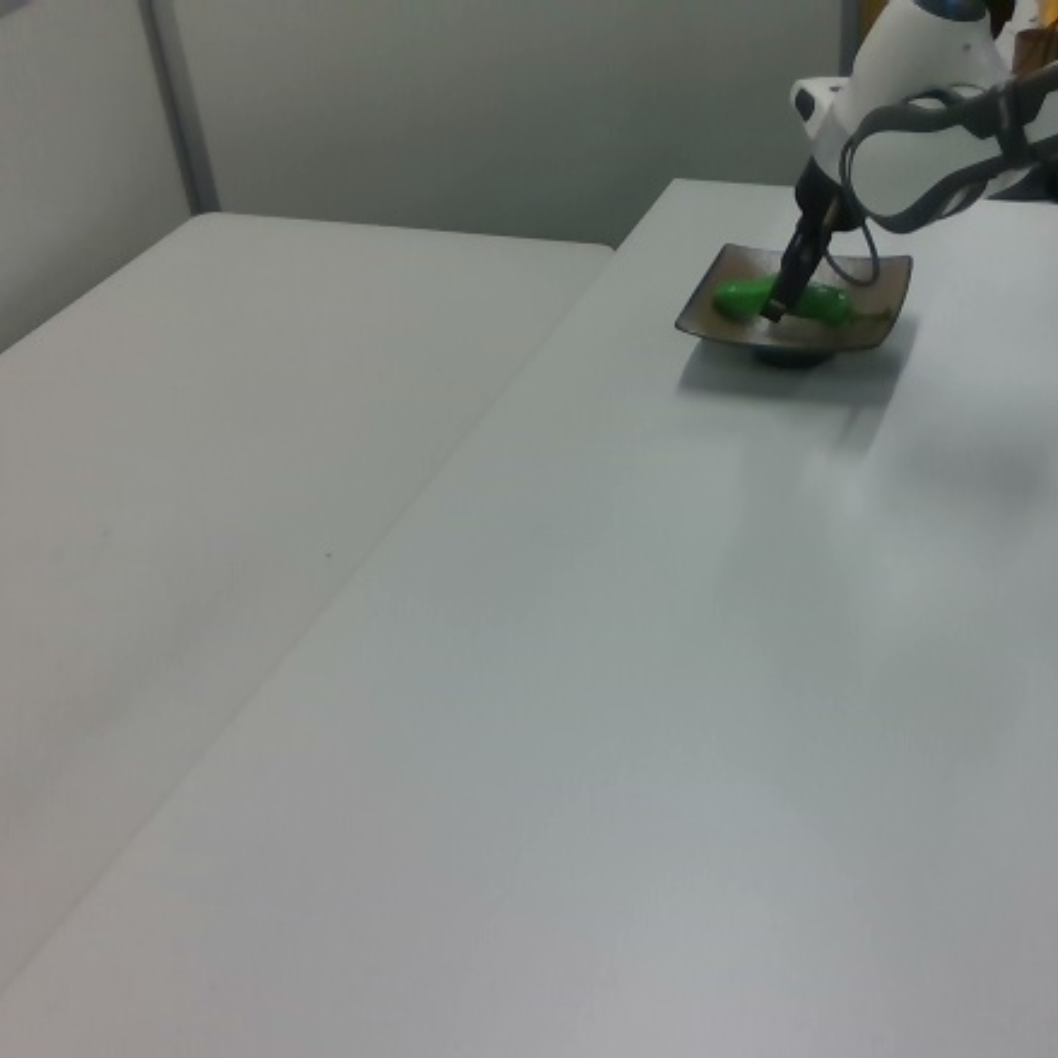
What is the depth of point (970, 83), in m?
1.217
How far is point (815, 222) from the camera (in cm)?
137.9
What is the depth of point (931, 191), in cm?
116.6
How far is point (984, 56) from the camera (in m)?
1.211
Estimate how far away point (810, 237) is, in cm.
139.4
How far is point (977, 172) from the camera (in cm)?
113.6
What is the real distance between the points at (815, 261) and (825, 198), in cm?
5.7
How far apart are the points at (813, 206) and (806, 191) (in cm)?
1.5
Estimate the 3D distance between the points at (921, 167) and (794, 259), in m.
0.233
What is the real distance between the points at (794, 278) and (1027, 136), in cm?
32.9
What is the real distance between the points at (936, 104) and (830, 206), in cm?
18.6
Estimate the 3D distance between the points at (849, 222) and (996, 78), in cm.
20.2
